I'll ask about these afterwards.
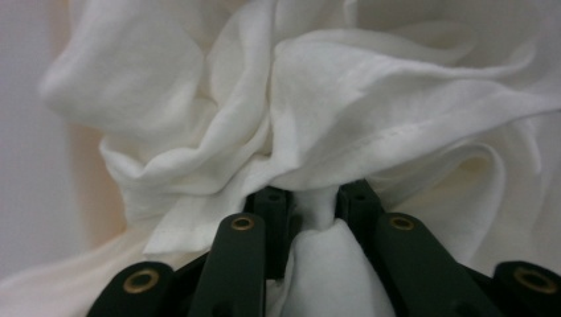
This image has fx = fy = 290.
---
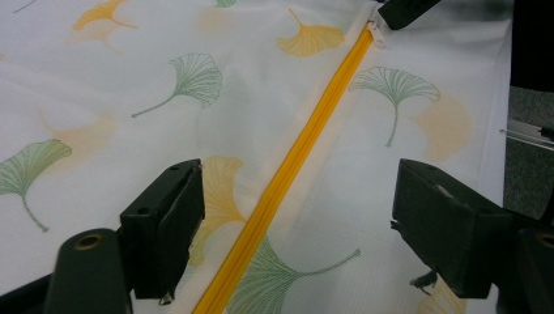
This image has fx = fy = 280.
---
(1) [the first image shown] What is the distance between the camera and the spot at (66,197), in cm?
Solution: 19.1 cm
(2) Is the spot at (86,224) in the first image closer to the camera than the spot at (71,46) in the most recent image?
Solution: yes
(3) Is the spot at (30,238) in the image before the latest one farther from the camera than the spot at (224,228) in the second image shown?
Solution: yes
